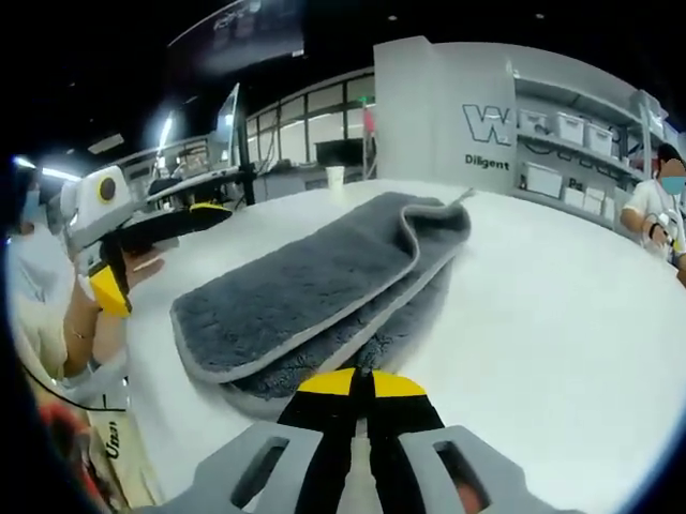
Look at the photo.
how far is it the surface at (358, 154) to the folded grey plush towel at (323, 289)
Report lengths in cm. 342
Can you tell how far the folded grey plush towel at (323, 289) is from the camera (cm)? 17
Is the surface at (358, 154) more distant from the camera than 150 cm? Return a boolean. True
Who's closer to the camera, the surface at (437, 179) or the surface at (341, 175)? surface at (341, 175)
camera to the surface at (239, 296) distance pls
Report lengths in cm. 16
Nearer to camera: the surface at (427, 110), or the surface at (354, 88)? surface at (427, 110)
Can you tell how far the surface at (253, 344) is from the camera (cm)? 12
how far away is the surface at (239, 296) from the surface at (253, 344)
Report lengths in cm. 6
